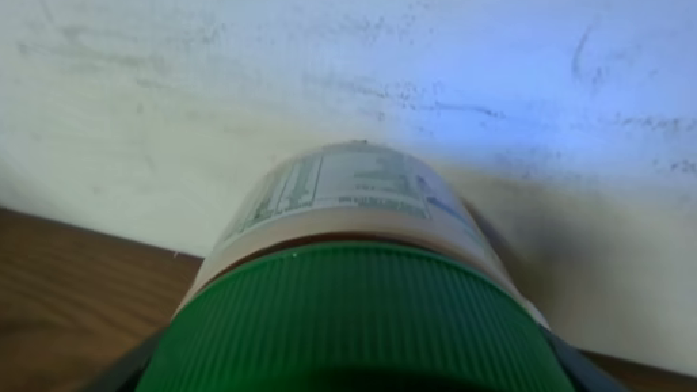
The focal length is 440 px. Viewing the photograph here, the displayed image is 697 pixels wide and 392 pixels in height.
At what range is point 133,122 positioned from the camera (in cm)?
21.3

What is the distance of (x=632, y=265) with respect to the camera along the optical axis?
182 mm

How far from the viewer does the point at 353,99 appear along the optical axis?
165mm

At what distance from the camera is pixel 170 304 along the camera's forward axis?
0.902ft

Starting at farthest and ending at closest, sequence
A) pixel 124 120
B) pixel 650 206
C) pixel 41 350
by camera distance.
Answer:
pixel 41 350 > pixel 124 120 > pixel 650 206

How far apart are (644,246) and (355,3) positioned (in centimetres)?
14.5

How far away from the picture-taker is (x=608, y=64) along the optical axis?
5.05 inches

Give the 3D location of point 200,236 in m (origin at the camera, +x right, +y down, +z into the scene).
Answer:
(-0.093, 0.025, 0.274)

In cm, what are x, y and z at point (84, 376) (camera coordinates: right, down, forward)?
(-14.8, 10.1, 24.5)

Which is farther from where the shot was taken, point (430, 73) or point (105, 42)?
point (105, 42)

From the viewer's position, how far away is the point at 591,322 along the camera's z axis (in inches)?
8.64

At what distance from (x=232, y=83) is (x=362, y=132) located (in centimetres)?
5.6

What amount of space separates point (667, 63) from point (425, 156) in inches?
3.21

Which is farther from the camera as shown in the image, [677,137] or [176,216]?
[176,216]

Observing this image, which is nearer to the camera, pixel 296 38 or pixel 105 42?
pixel 296 38

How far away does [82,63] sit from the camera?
195mm

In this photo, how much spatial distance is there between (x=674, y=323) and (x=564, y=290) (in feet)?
0.166

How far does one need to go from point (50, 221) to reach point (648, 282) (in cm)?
38.1

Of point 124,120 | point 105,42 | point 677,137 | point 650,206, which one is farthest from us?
point 124,120

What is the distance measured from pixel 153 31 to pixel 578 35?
14.9 centimetres

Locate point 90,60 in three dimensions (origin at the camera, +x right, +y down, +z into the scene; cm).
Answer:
(-11.3, -5.9, 19.2)

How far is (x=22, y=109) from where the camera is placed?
0.233 metres

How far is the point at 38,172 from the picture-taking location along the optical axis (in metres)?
0.278
